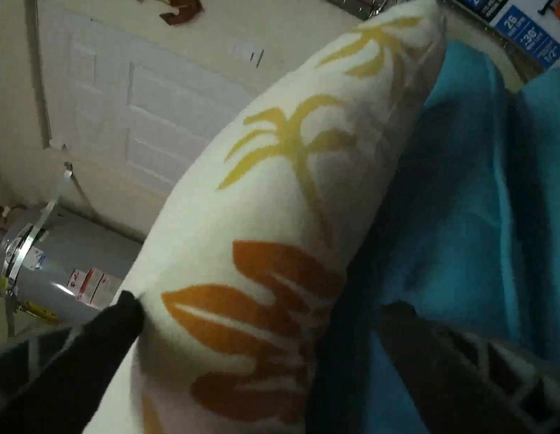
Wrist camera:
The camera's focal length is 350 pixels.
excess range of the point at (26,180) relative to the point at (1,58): 0.6 meters
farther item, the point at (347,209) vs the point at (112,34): The point at (112,34)
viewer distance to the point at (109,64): 1.2 meters
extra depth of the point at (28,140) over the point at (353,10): 1.2 meters
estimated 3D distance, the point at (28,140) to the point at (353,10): 1.8 meters
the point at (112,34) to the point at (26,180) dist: 1.3 meters
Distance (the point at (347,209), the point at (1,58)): 1.8 meters
